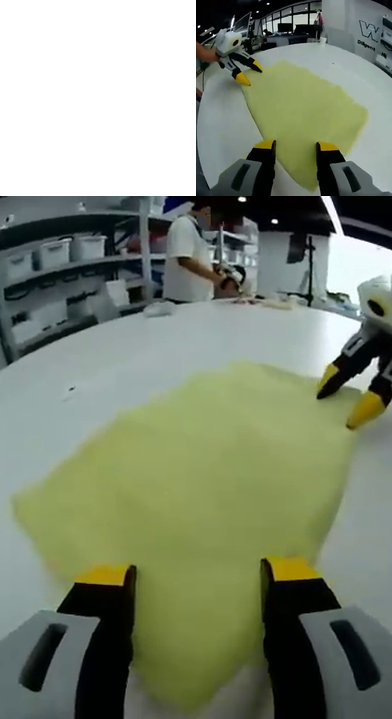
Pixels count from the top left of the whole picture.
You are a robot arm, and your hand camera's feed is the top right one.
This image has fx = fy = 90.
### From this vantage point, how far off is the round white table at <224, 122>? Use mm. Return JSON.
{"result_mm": 142}

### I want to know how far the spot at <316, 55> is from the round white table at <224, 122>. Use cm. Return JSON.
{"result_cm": 48.7}

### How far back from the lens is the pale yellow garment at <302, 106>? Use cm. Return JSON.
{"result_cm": 17.1}

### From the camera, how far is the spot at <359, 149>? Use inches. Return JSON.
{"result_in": 3.9}

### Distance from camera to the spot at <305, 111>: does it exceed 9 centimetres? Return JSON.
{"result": true}

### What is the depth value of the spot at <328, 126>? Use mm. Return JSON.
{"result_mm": 136}

